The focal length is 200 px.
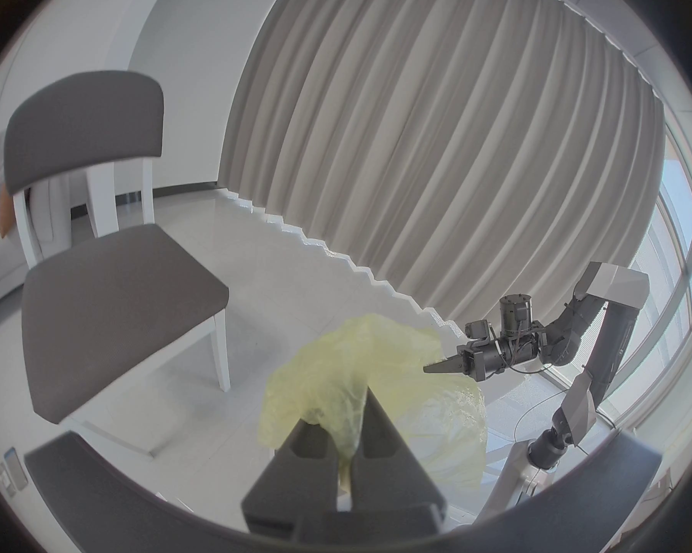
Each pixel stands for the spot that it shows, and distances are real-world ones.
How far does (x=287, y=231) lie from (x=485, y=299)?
157.8 centimetres

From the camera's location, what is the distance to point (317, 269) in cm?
130.5

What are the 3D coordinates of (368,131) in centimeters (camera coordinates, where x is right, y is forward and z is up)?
(15.6, 112.7, 95.0)

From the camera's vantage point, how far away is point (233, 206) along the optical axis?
1.593 metres

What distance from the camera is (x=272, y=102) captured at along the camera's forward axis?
3.994 ft

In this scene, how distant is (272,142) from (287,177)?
31.8 centimetres

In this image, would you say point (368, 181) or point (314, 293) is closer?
point (314, 293)

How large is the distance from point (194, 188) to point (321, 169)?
1.278 meters

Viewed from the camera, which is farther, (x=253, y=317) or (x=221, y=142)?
(x=221, y=142)

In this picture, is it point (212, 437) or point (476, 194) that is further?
point (476, 194)

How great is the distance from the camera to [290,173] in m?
1.448

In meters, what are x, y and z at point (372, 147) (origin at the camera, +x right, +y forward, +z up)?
(0.175, 1.118, 0.814)

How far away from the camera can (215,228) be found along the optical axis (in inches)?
48.02

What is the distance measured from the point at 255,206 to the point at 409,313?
156.9 cm

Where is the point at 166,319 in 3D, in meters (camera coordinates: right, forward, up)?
(-0.263, 0.224, -0.064)

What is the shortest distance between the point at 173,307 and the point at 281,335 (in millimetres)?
590

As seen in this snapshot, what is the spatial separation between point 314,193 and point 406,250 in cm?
80.0

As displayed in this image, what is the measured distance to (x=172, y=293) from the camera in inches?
10.31

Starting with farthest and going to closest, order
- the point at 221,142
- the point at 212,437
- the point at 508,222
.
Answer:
the point at 221,142, the point at 508,222, the point at 212,437

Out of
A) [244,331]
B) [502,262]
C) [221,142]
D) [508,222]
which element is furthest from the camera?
[221,142]

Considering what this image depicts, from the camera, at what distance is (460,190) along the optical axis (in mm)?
1021

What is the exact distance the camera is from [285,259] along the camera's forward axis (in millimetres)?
1252

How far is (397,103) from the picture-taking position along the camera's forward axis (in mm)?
963
